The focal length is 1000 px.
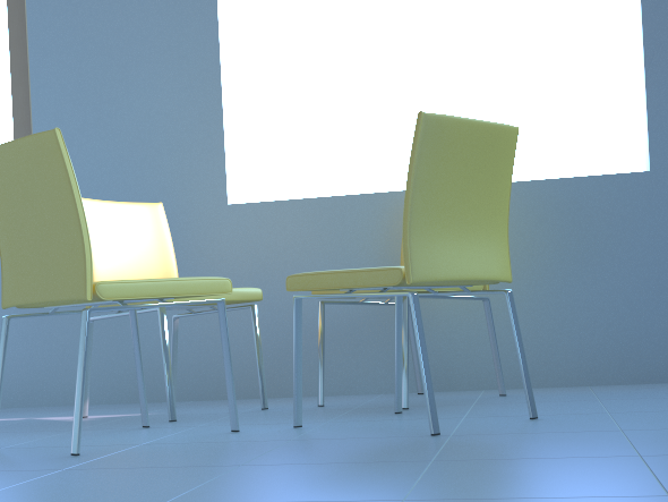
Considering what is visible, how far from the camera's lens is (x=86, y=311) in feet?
7.09

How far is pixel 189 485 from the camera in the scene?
161 cm

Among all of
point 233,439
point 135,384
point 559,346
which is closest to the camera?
point 233,439

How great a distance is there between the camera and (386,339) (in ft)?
11.6

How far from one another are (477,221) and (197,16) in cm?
182

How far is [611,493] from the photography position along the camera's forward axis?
1344 mm

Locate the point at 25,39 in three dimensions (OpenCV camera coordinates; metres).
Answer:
(-1.19, -0.81, 3.94)

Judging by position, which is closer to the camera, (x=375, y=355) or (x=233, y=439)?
(x=233, y=439)

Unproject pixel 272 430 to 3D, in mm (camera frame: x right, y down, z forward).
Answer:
(-152, 441, 2448)

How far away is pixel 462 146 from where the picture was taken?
227 centimetres

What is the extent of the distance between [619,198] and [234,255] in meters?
1.36

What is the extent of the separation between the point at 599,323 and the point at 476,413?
95 centimetres

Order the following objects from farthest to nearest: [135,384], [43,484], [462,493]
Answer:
[135,384] > [43,484] > [462,493]

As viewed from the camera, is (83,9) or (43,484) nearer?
(43,484)

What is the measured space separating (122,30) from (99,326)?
3.64 ft

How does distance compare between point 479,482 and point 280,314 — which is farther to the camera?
point 280,314

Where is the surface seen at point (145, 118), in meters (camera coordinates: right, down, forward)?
(-0.70, -0.49, 3.77)

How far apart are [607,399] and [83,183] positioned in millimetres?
2087

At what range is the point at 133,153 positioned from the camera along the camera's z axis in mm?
3769

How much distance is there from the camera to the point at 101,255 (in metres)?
3.16

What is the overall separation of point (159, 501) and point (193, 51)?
254 centimetres

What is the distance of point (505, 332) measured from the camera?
3454mm

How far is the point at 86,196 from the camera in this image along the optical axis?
3.79m
